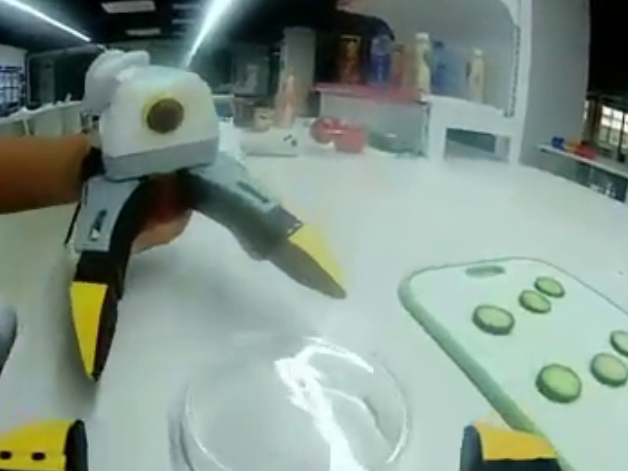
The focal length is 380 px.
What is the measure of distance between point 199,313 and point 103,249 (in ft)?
0.278

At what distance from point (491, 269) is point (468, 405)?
180 mm

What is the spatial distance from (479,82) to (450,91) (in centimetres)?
12.9

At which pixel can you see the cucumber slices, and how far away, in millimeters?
(560, 383), 177 millimeters

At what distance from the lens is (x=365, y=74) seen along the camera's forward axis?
116.4cm

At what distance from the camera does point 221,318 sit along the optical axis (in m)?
0.240

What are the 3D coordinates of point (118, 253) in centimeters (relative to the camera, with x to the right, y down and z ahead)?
(-10.6, 0.9, 18.8)

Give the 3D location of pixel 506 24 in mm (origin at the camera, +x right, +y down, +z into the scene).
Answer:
(599, -640, 925)

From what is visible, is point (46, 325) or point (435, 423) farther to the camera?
point (46, 325)

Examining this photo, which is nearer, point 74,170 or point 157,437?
point 157,437

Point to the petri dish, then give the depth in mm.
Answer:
(295,419), 167 mm

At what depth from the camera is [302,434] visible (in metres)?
0.159

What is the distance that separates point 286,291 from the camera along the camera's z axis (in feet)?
0.917

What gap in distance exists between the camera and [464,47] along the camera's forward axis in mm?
1091

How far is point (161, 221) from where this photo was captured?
0.251 m

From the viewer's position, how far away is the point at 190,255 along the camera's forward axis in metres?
0.325

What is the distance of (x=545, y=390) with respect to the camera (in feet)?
0.577

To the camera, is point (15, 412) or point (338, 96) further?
point (338, 96)

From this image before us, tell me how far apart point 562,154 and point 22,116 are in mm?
6844
